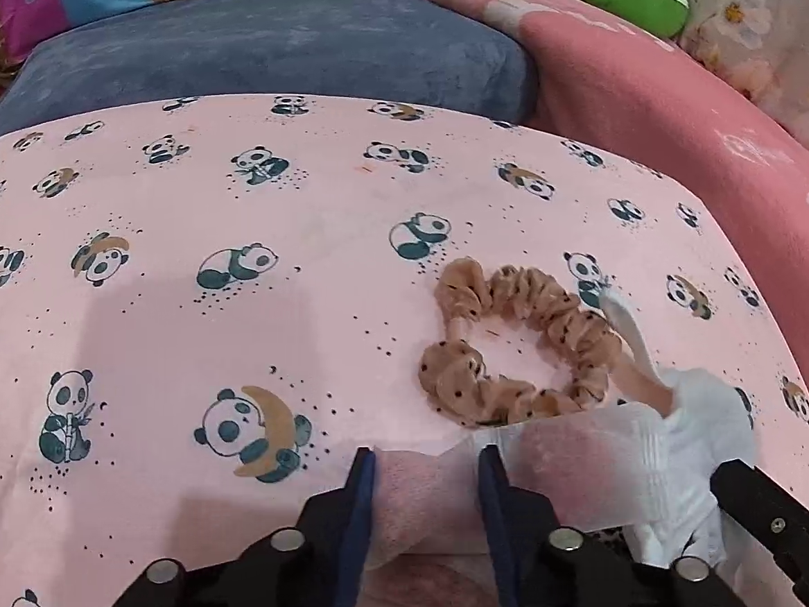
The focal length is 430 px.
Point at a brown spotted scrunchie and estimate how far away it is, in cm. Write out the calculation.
Pixel: (529, 296)
Opposite edges: (447, 336), (611, 368)
Apparent size = √((611 − 447)² + (368 − 336)²) = 167 px
Real size ≈ 6.1 cm
Depth = focal length × real size ÷ apparent size = 430 × 6.1 ÷ 167 = 15.7 cm
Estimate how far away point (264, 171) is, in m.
0.188
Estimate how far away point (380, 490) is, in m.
0.112
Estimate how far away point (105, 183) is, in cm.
16.9
